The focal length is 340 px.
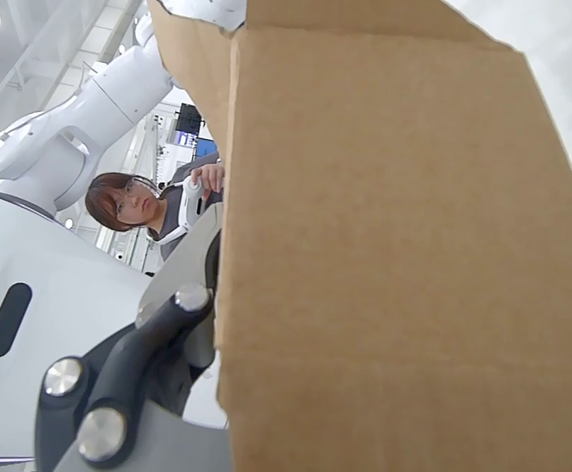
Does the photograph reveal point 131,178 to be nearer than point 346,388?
No

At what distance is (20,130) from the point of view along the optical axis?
40.4 centimetres

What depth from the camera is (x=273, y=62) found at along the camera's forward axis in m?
0.08

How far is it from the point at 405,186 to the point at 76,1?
7.22 meters

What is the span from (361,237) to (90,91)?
50.4cm

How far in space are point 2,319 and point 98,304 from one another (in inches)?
3.58

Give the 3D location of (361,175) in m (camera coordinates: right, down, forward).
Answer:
(0.015, -0.013, 0.070)

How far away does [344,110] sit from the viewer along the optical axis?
75 mm

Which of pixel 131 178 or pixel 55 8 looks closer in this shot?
pixel 131 178

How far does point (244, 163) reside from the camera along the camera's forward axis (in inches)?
2.70

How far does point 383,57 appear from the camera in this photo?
0.08m

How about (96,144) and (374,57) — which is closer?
(374,57)

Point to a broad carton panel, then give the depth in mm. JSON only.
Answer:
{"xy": [410, 268], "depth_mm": 65}

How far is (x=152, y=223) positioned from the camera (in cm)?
105.0

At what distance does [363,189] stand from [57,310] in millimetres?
371

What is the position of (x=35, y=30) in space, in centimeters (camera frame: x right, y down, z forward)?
(-387.9, -316.6, 432.0)

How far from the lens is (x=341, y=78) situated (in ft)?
0.25

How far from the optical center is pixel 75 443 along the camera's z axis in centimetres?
5.6
